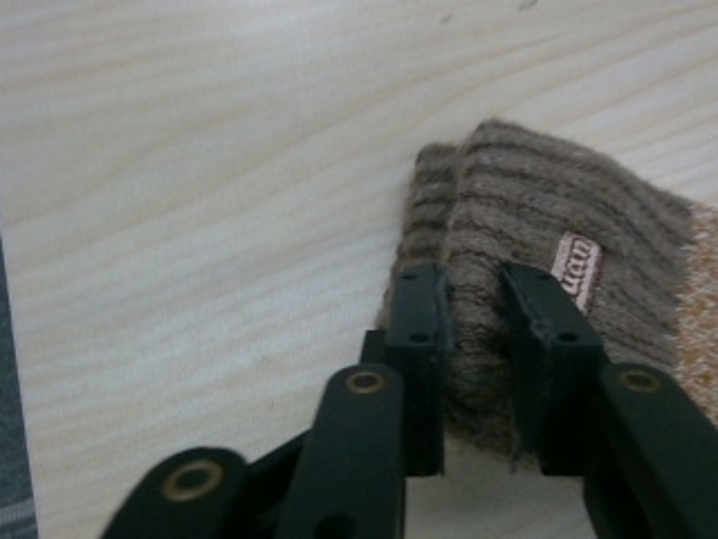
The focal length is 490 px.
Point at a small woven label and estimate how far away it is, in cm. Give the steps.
Position in the image: (580, 252)
Endpoints: (552, 266), (594, 277)
Size in pixels = √((594 - 552)² + (277 - 266)²) = 43 px
Real size ≈ 1.1 cm
Distance from the camera = focal length × real size / size in pixels = 490 × 1.1 / 43 = 12.5 cm
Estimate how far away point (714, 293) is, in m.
0.141
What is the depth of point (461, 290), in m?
0.099
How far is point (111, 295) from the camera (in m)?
0.139
